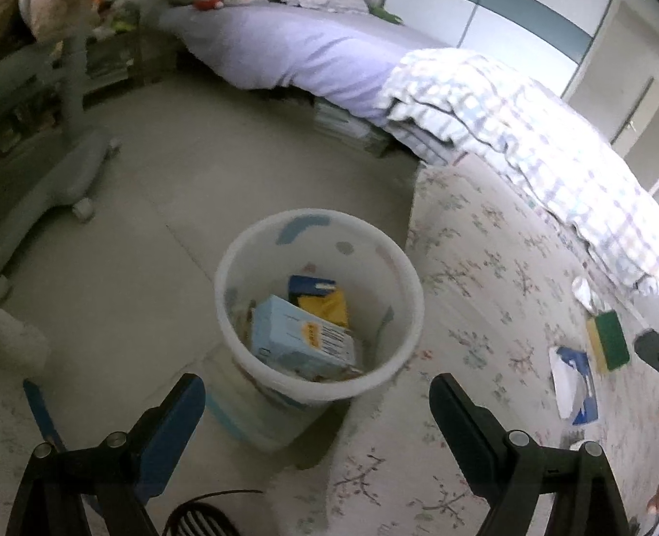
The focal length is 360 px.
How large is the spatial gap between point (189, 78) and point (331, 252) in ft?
4.530

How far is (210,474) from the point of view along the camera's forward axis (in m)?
0.363

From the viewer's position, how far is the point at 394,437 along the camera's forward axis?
18.8 centimetres

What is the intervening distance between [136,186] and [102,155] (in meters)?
0.165

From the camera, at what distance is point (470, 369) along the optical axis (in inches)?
9.16

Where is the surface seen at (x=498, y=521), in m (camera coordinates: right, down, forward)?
(0.033, 0.047, 0.034)

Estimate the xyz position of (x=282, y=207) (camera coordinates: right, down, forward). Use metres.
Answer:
(-0.117, -0.152, 0.736)

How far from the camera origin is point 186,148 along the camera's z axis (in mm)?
796

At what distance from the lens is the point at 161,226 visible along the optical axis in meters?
0.615

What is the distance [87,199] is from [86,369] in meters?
0.422

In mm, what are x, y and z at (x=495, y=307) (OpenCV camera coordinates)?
(179, 39, 285)

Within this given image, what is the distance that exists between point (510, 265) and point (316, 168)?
25.82 inches

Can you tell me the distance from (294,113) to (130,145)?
60.8cm

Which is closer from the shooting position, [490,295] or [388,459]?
[388,459]

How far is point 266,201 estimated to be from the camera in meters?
0.735

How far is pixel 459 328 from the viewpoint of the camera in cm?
25.6

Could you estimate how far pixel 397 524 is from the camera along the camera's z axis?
0.479ft

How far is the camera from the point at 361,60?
23.26 inches

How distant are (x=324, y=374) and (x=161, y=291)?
0.415 metres

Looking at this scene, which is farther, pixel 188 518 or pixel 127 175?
pixel 127 175

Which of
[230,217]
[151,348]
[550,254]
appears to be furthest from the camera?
[230,217]

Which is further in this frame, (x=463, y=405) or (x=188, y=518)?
(x=188, y=518)

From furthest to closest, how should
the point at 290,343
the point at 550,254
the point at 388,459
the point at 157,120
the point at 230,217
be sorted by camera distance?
the point at 157,120
the point at 230,217
the point at 550,254
the point at 290,343
the point at 388,459
